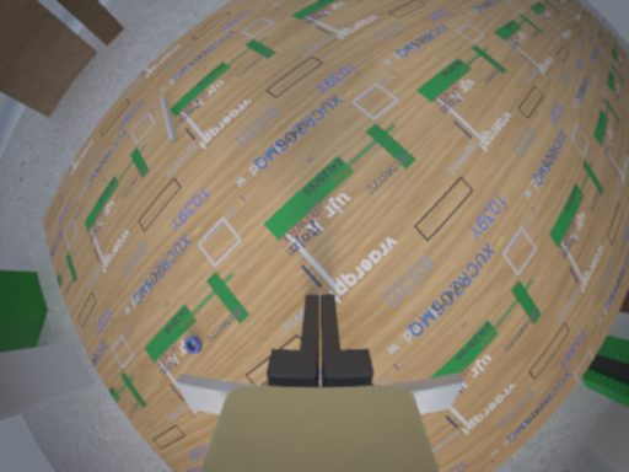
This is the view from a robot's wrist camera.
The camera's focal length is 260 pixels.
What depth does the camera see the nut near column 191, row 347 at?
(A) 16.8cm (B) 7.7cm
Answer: A
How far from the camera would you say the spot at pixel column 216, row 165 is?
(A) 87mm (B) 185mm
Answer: B
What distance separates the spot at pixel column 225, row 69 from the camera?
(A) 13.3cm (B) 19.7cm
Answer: B
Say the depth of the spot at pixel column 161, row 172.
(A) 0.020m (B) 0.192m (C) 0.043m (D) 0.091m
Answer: B
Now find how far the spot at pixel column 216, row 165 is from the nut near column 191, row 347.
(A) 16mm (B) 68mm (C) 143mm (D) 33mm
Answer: C
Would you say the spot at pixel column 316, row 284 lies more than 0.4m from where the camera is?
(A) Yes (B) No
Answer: B
